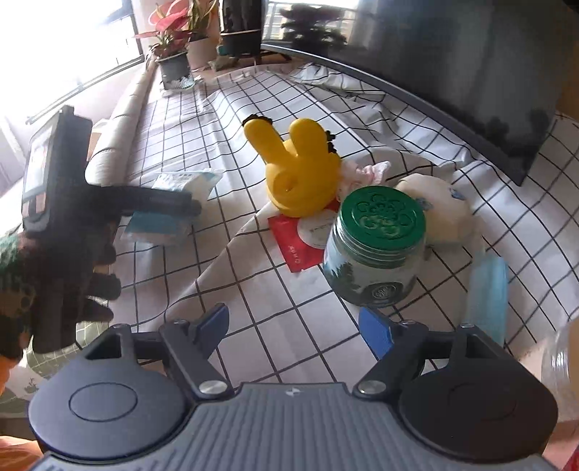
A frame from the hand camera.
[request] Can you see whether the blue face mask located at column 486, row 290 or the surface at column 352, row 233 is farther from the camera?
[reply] the blue face mask located at column 486, row 290
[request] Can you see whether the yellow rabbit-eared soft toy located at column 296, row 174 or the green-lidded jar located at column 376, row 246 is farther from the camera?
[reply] the yellow rabbit-eared soft toy
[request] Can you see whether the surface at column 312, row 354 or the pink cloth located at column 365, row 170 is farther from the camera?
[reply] the pink cloth located at column 365, row 170
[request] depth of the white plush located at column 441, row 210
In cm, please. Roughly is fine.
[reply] ~24 centimeters
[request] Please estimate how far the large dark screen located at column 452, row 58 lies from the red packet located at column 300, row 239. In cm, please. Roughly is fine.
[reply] ~26 centimeters
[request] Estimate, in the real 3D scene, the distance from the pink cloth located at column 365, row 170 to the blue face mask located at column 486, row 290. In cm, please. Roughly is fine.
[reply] ~16 centimeters
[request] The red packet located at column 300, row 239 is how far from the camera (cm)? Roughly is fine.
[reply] ~27 centimeters
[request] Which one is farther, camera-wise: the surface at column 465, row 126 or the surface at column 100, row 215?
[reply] the surface at column 465, row 126
